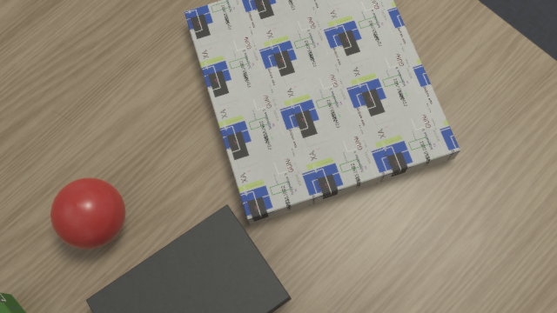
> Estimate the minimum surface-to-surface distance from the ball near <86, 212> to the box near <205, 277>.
~28mm
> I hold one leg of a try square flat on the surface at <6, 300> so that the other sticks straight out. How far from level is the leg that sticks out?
~1 deg
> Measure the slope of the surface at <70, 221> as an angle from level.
~25 deg
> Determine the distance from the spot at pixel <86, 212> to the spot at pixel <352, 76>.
~239mm
